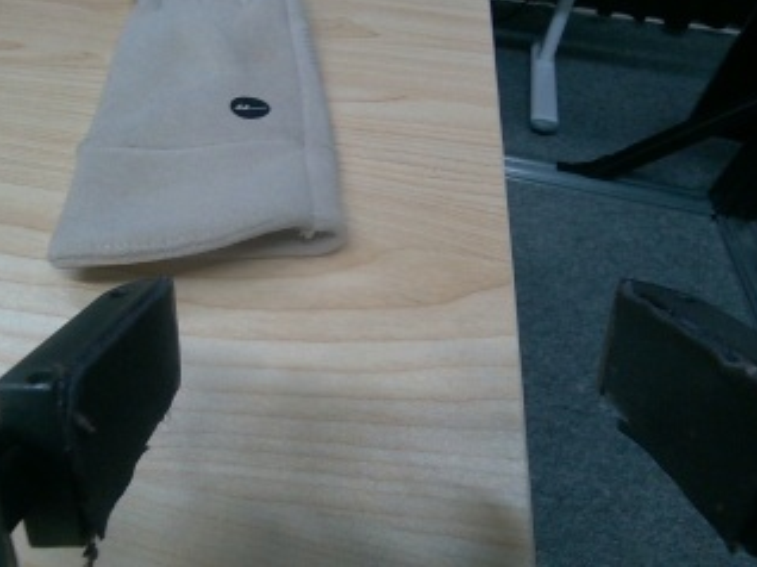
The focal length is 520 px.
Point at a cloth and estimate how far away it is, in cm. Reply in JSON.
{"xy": [205, 167], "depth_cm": 16.8}
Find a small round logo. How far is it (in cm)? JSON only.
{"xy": [248, 108], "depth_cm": 19.2}
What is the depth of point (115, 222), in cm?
14.9
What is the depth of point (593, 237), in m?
1.10
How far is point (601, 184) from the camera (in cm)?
122.0
